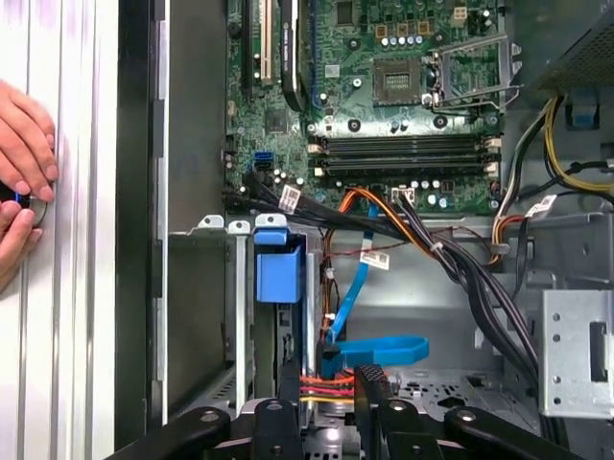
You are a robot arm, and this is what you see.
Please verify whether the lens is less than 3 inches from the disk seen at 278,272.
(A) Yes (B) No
B
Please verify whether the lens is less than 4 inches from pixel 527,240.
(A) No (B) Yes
A
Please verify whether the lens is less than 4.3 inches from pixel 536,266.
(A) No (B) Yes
A
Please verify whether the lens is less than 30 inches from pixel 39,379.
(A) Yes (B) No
A
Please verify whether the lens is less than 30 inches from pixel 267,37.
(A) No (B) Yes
B
